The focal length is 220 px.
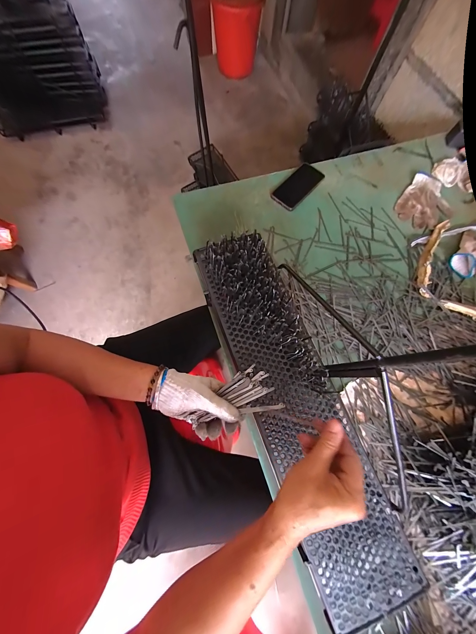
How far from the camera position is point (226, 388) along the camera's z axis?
345 millimetres

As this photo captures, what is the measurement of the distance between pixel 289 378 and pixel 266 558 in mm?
214

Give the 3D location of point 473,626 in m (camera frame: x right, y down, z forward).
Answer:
(0.379, 0.498, 0.350)

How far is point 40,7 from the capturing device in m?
1.116

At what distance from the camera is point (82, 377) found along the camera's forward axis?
300 mm

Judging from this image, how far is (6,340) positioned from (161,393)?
0.657ft

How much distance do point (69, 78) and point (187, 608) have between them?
7.735 feet

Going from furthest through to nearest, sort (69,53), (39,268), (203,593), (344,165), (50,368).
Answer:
(69,53)
(39,268)
(344,165)
(50,368)
(203,593)

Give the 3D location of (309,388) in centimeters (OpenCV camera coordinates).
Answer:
(12.1, 12.1, 36.6)

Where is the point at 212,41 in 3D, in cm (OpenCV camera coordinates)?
(-19.0, -207.2, 163.2)

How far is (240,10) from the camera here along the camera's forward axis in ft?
4.498

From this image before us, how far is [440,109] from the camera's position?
0.833 m

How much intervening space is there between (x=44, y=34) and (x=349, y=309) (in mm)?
2114

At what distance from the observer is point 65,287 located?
1146 mm

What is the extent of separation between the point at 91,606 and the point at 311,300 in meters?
0.530

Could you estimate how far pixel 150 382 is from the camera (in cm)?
31.9

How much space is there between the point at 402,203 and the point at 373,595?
0.819 m

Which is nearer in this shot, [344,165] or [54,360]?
[54,360]

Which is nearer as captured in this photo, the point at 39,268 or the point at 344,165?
the point at 344,165

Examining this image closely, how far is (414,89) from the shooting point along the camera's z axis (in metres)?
0.913

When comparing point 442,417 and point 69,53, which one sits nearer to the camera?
point 442,417

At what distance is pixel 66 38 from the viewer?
4.077 ft

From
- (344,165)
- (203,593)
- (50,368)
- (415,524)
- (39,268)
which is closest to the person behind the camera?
(203,593)
